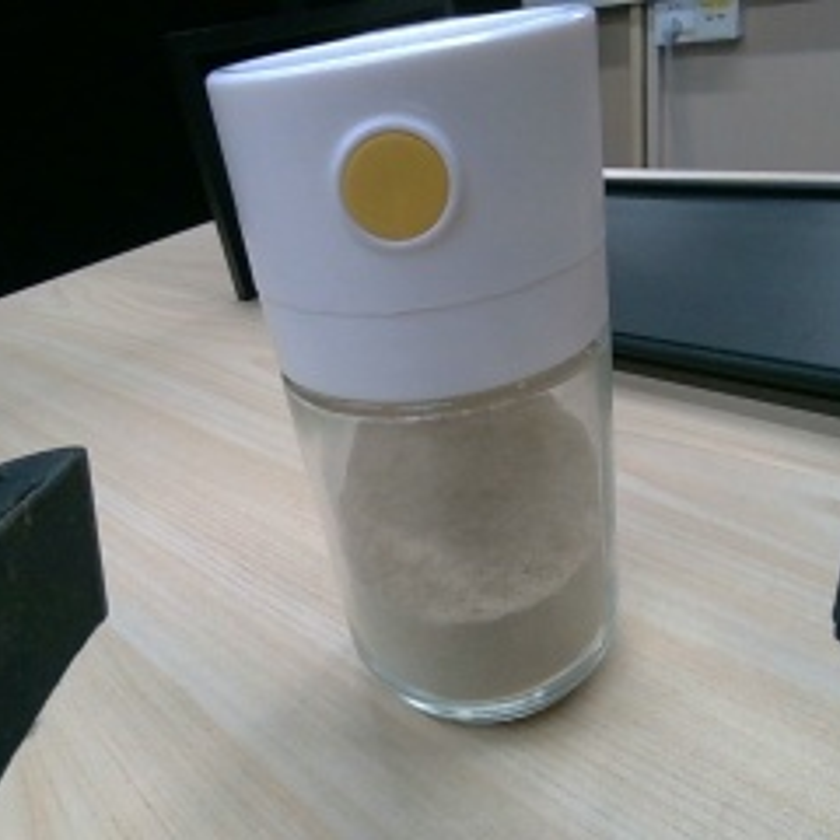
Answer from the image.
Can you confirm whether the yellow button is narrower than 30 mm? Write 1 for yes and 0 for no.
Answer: 1
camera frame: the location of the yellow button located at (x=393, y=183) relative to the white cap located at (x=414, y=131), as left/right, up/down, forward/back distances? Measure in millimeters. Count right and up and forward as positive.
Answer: (-3, -6, 4)
